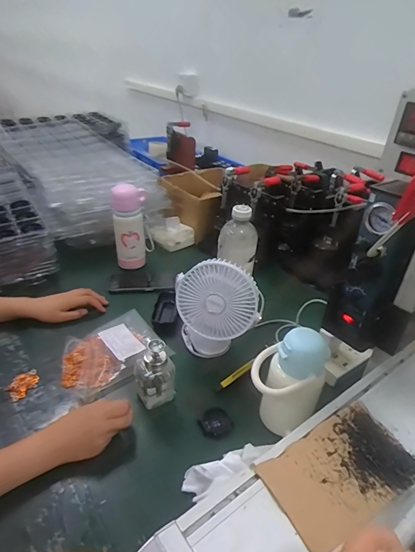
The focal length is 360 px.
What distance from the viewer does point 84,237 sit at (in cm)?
101.6

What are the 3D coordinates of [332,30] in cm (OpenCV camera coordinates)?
(51.0, -99.8, 148.2)

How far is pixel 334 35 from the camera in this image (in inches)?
59.22

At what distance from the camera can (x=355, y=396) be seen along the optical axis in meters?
0.48

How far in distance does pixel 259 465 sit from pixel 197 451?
0.662 ft

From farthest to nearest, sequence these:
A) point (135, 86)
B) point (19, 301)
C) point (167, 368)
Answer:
point (135, 86), point (19, 301), point (167, 368)

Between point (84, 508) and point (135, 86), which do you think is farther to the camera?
point (135, 86)

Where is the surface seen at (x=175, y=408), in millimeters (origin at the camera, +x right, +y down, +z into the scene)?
(-55, 226, 624)

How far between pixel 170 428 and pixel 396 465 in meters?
0.34

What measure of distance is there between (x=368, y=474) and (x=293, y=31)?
1500mm

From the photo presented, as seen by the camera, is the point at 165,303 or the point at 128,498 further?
the point at 165,303

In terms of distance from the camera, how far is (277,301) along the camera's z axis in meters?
0.99

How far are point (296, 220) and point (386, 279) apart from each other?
1.867 ft

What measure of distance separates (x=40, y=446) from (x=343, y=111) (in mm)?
1907

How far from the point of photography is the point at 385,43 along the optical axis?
61.00 inches

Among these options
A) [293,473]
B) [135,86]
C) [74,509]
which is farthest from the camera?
[135,86]

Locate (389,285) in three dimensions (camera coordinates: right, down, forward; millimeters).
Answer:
(258, 13, 518)

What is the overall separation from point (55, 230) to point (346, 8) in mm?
1444

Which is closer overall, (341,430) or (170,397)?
(341,430)

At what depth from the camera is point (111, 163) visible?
1071 mm

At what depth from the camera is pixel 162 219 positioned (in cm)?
108.4

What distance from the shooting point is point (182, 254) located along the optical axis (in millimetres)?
1092

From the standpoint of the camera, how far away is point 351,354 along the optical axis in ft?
2.37
